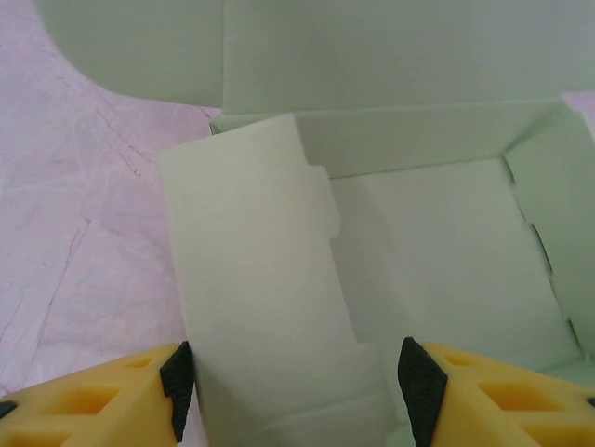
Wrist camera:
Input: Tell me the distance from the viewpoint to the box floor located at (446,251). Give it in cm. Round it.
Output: 17 cm.
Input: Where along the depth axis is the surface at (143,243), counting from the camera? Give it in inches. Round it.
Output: 5 in.
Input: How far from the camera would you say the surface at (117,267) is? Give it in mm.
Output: 127 mm.
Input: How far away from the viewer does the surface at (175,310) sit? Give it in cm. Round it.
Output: 13 cm.
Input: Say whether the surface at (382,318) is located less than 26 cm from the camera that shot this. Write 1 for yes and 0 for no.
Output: 1
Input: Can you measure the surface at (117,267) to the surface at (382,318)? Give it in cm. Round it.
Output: 11 cm.
